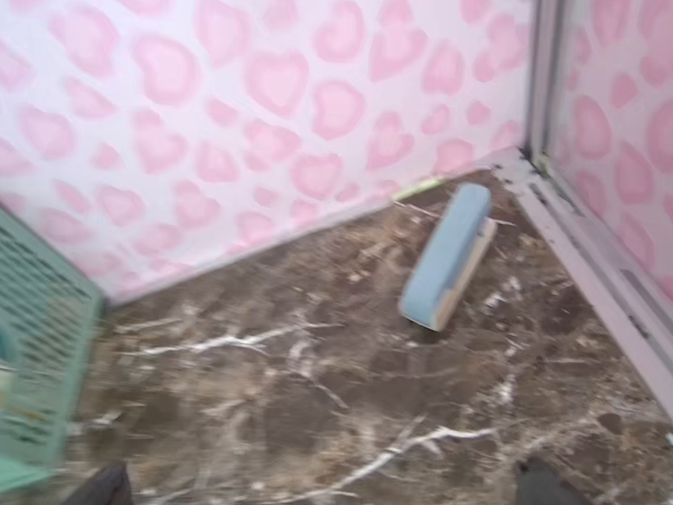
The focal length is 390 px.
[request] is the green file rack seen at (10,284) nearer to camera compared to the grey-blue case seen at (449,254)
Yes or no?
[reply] no
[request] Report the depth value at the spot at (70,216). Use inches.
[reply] 20.3 in or so.
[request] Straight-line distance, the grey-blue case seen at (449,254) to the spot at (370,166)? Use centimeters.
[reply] Roughly 19.7 cm.
